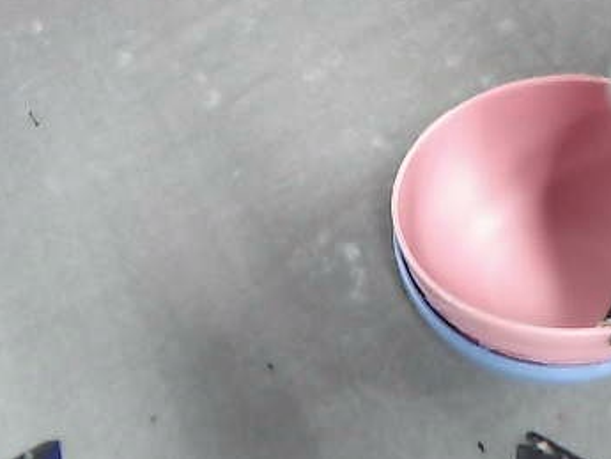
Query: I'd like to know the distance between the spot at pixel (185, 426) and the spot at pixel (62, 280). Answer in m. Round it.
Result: Looks like 0.13 meters.
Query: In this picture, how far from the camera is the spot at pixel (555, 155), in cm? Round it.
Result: Roughly 44 centimeters from the viewpoint.
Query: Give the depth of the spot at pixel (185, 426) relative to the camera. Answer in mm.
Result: Its depth is about 446 millimeters.
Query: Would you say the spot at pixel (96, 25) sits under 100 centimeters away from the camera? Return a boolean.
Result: True
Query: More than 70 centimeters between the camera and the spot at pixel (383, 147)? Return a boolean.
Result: False
